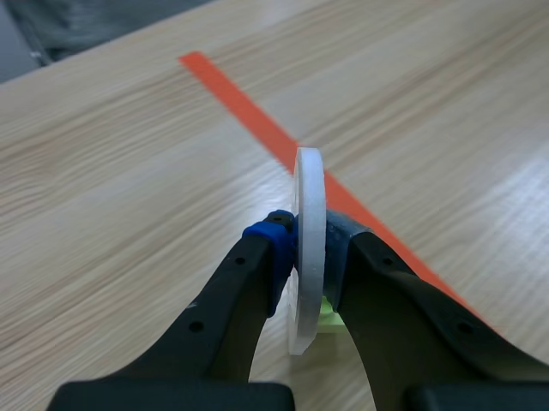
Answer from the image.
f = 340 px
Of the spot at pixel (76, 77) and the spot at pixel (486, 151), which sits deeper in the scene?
The spot at pixel (76, 77) is further away.

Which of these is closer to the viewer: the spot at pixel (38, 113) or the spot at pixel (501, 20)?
The spot at pixel (38, 113) sits closer.

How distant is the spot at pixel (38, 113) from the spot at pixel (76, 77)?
approx 4.6 centimetres

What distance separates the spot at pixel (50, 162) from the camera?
It's 22.9 centimetres away.

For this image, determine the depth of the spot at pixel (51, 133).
Close to 24.4 centimetres.

